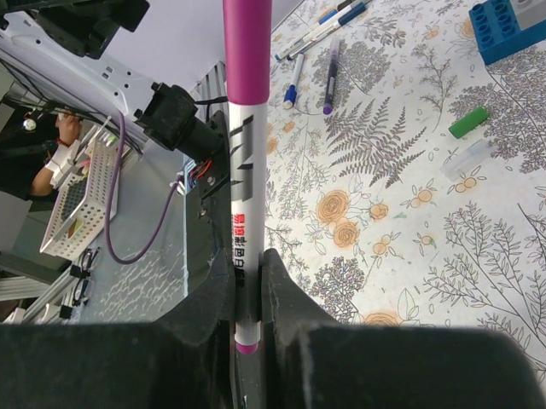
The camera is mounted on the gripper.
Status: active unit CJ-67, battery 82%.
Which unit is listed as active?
The active unit is CJ-67.
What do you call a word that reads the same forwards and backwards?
It's called a palindrome.
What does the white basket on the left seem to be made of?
It looks like it's made of plastic.
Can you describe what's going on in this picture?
A dark gripper is holding a white and magenta marker upright beside a table covered with a botanical-patterned cloth. More pens, a small green piece and a blue block lie on the cloth. On the left there is other robotic equipment, a white basket and part of a person's arm.
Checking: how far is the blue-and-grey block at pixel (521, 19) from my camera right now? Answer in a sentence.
The camera is separated from the blue-and-grey block at pixel (521, 19) by 12.4 inches.
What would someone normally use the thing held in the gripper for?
It's a marker, normally used for writing or drawing.
